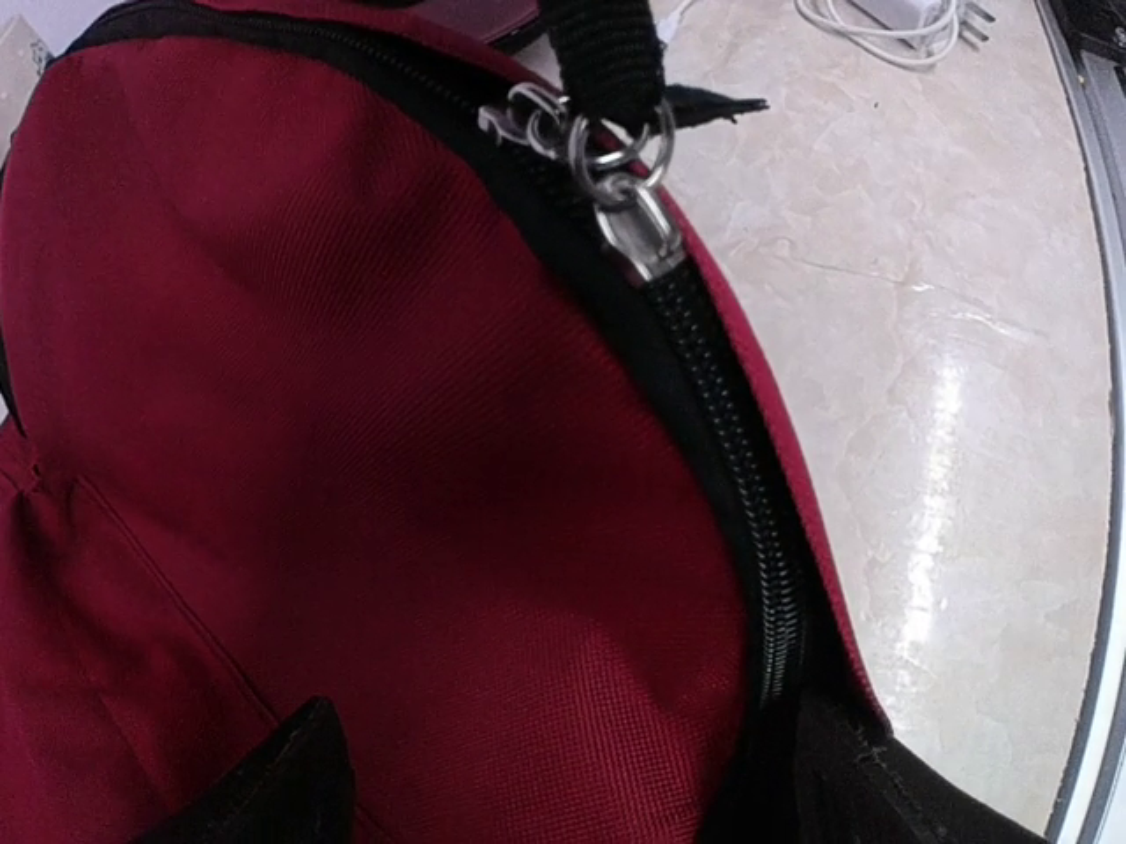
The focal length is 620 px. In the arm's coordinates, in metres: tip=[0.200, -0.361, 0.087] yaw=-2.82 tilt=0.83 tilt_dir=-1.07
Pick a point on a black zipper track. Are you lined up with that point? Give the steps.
Black zipper track: at (776, 558)
Going straight down, the gripper lands at: (588, 719)
Offset right in the picture ~ 0.034 m
Offset up in the picture ~ 0.025 m
Picture right, in the arm's axes = (cos(yaw), sin(yaw)) = (cos(-2.82), sin(-2.82)) = (-0.949, -0.316)
Picture up, in the arm's axes = (-sin(yaw), cos(yaw)) = (0.316, -0.949)
Move = offset right * picture right + offset up * picture up = 0.034 * (-0.949, -0.316) + 0.025 * (0.316, -0.949) = (-0.024, -0.034) m
Goal = tip + move = (0.200, -0.361) + (-0.024, -0.034) = (0.176, -0.395) m
Distance to move = sqrt((-0.024)**2 + (-0.034)**2) = 0.042 m
Lined up (within 0.02 m)? 0.042 >= 0.02, so no
